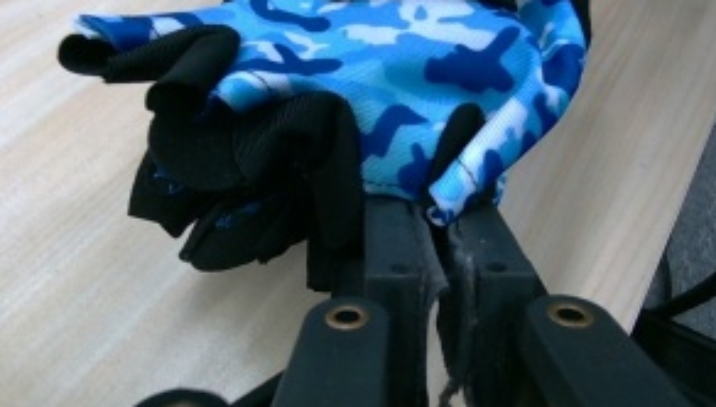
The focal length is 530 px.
So how much further back is the glove @ (415, 47) than the point at (356, 351), then, in cm? Just the number. -> 3.0
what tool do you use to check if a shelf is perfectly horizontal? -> a spirit level
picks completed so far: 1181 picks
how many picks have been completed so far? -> 1181 picks have been completed so far.
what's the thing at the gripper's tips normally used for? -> it's worn on a hand to protect it and help with grip.
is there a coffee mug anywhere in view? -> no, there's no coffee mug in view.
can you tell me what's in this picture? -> a blue and white camouflage glove with black parts is at the tips of a black gripper, above a pale wood-look surface.
